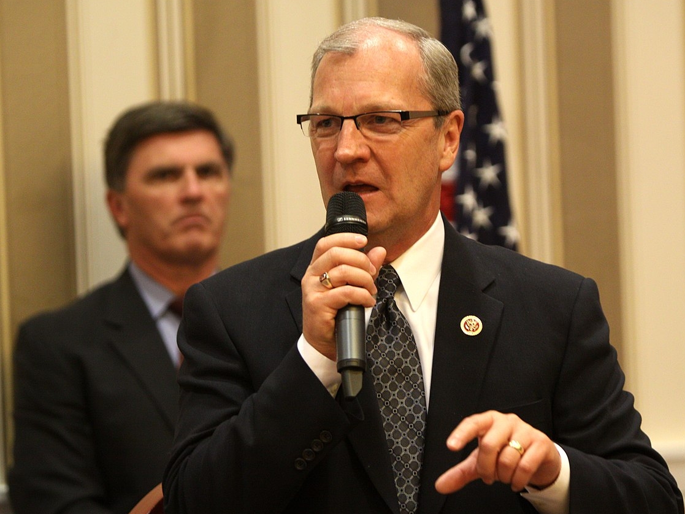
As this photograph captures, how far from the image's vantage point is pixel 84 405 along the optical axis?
650 centimetres

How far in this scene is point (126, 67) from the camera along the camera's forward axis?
7.20 meters

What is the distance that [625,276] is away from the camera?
789cm

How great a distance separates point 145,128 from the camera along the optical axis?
6.80m

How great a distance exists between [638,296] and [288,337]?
436cm

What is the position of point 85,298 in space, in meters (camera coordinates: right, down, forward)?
(-0.91, 0.15, 6.86)

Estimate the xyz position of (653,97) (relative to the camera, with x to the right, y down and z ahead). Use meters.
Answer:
(1.28, -0.66, 7.94)

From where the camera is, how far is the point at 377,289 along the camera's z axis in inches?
151

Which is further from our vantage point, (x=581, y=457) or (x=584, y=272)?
(x=584, y=272)

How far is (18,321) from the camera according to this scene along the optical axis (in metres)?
7.06

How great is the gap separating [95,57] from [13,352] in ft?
3.73

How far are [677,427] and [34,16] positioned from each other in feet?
10.1

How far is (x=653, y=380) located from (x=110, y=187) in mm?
2413

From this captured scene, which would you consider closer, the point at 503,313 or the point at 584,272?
the point at 503,313

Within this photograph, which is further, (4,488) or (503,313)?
(4,488)

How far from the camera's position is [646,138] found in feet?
26.0

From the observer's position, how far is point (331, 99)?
3.74 metres

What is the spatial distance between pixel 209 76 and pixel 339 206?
392 cm

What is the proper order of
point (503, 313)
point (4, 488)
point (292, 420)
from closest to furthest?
1. point (292, 420)
2. point (503, 313)
3. point (4, 488)

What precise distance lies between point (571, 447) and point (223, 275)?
823 millimetres

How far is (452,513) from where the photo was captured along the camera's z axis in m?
3.58

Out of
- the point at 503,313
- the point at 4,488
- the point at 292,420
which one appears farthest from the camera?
the point at 4,488

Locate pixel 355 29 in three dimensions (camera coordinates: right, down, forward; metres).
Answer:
(0.03, -0.46, 3.88)
